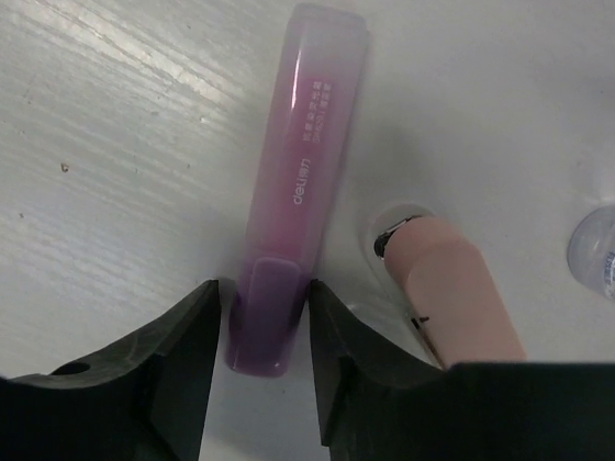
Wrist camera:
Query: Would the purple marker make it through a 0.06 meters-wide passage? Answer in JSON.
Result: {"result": true}
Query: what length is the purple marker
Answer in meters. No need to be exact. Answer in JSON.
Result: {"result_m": 0.12}
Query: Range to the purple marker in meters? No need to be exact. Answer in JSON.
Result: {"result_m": 0.13}
